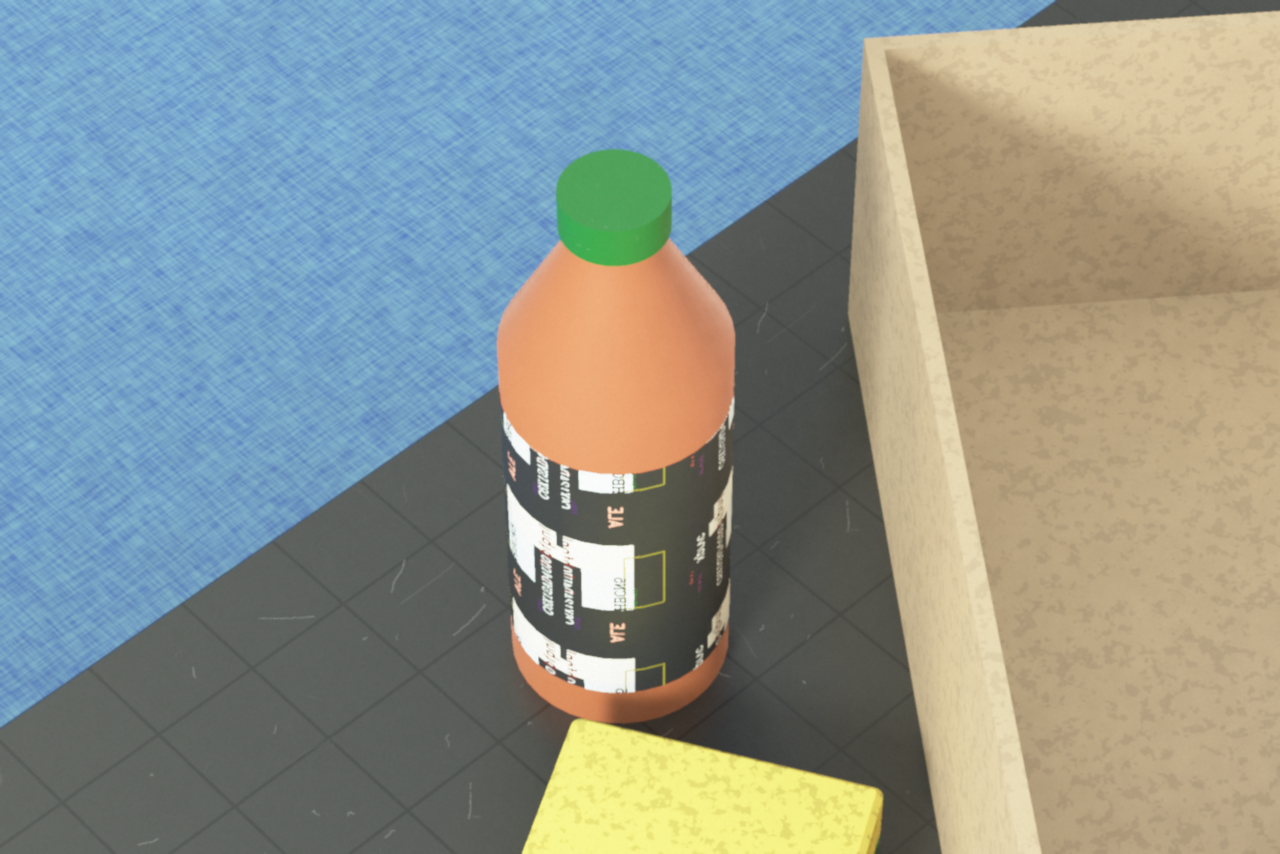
nearer the camera? the bottle near (x=617, y=454) or the point at (x=87, y=287)
The bottle near (x=617, y=454).
Tell me the distance from the viewpoint to the point at (x=1167, y=301). Roughly is fine.
That's 116 cm.
Which is further into the scene, the point at (x=390, y=169) or the point at (x=1178, y=684)?
The point at (x=390, y=169) is more distant.
Let me know the depth of the point at (x=1162, y=513). Roughly is fine.
Looks like 110 cm.
Could you work out the distance between the bottle near (x=617, y=454) and the point at (x=1178, y=684)? Roughly is fine.
Just about 20 cm.
Could you tell me how far apart the point at (x=1162, y=513) and the point at (x=87, y=287) really are? Roughly is fine.
About 109 cm.
